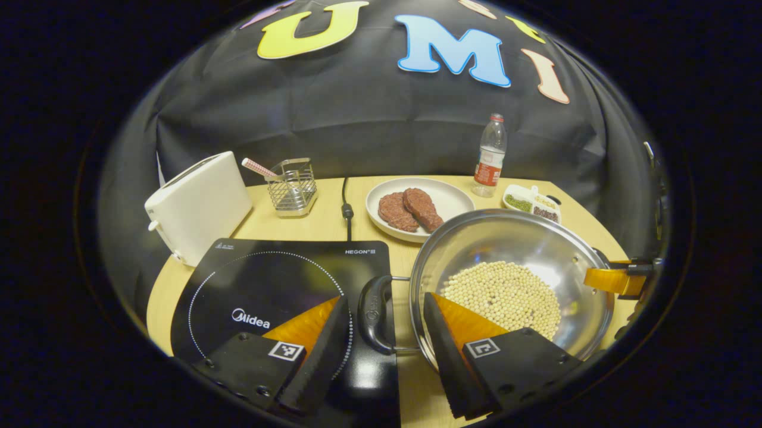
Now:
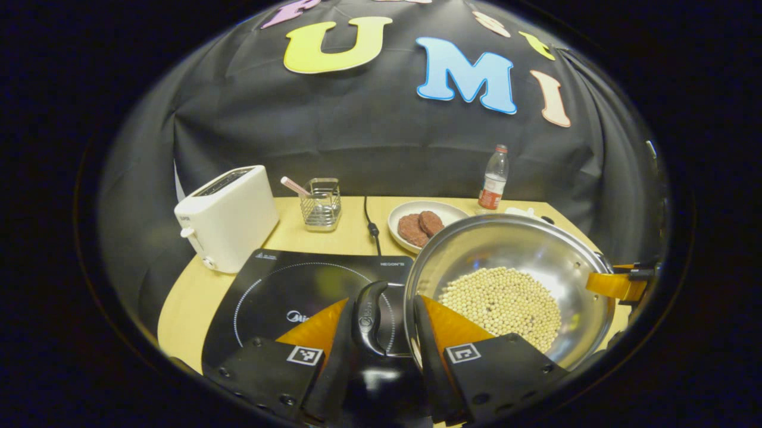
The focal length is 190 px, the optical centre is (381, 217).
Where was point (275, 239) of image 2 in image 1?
[246, 228]
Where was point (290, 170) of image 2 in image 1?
[265, 155]
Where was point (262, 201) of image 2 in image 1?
[231, 189]
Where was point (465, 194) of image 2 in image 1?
[460, 171]
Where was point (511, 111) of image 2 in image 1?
[504, 84]
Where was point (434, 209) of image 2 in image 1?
[421, 186]
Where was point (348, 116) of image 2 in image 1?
[323, 93]
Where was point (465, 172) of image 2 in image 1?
[458, 146]
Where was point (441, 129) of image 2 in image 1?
[427, 101]
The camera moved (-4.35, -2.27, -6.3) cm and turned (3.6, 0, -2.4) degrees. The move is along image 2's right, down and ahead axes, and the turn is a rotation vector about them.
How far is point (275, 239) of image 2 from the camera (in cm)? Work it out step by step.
Same point in image 1: (246, 228)
Lens distortion: too large to triangulate
Estimated depth ≈ 40.2 cm
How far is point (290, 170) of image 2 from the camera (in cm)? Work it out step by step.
Same point in image 1: (265, 155)
Lens distortion: too large to triangulate
Estimated depth ≈ 53.9 cm
